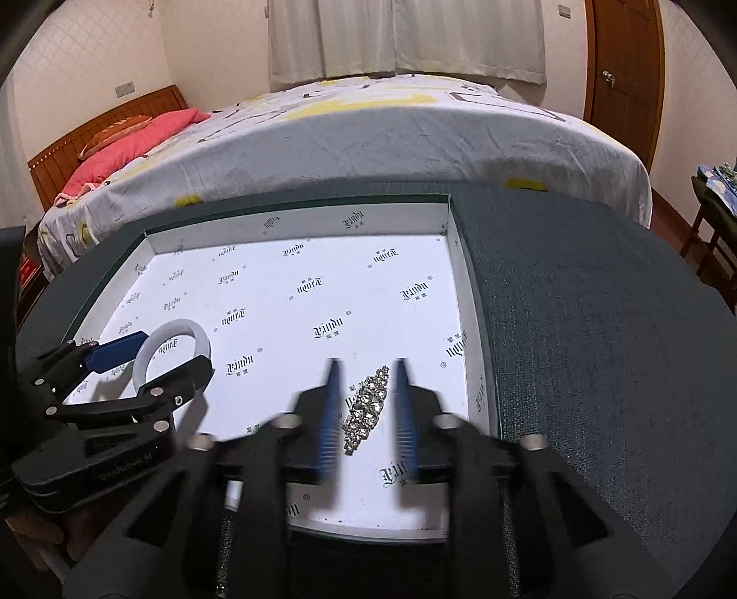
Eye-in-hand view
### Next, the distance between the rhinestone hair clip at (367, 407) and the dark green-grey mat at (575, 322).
6 in

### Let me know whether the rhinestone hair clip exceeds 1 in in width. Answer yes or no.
no

